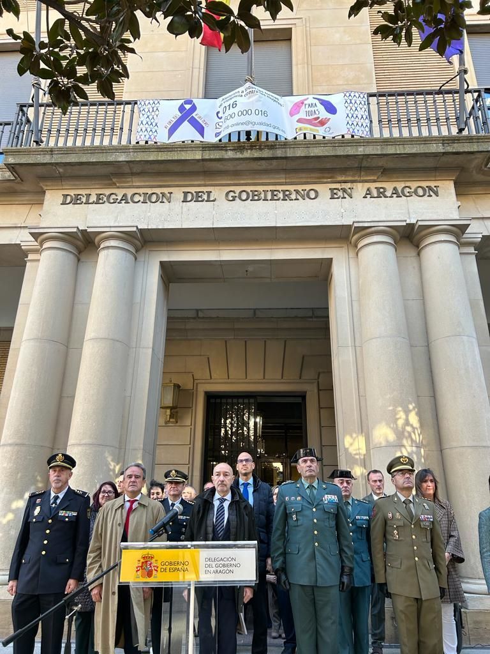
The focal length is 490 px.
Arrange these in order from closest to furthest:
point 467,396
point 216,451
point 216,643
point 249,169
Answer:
1. point 216,643
2. point 467,396
3. point 249,169
4. point 216,451

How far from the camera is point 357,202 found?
27.6 ft

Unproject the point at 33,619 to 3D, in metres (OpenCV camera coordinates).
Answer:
(-1.93, 2.67, 4.46)

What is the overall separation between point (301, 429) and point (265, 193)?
6692 millimetres

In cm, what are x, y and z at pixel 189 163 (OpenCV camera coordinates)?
(-97, -283, 845)

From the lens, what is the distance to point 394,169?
8.45 metres

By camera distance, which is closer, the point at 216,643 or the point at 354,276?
the point at 216,643

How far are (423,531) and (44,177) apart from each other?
8.14 meters

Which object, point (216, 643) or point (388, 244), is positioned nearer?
point (216, 643)

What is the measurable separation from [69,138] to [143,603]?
917 centimetres

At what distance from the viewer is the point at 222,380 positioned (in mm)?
12328

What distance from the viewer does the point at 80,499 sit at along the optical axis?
4.71 m

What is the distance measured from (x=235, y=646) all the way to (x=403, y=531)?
5.89 ft

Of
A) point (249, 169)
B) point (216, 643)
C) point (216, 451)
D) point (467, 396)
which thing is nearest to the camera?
point (216, 643)

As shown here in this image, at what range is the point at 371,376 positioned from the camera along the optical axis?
24.7ft

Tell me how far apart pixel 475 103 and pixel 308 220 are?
4.25 m

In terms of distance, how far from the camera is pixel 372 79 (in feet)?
33.9

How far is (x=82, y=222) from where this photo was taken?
8.55 meters

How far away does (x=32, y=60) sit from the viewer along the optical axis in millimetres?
4332

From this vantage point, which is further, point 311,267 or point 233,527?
point 311,267

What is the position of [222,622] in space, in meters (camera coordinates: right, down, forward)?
(-0.19, 2.51, 4.15)

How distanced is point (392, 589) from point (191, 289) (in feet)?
25.2

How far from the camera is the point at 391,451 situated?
6957 mm
